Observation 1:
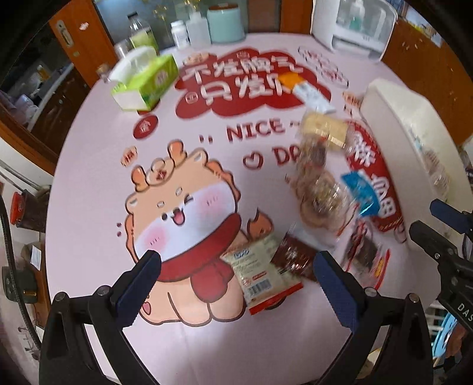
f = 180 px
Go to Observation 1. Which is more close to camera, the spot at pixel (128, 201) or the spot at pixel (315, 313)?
The nearer one is the spot at pixel (315, 313).
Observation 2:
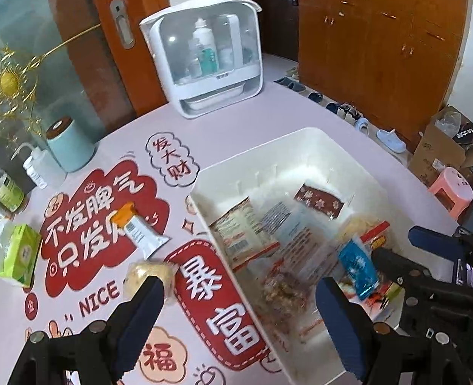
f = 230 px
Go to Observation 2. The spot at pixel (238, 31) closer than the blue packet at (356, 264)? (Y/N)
N.
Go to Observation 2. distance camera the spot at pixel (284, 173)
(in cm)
43.0 centimeters or so.
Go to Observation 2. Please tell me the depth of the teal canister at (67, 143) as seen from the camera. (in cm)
The depth is 47.9 centimeters.
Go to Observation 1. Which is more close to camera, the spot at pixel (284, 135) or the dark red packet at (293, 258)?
The dark red packet at (293, 258) is closer to the camera.
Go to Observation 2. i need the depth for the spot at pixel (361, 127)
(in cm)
Around 160.4 centimeters.
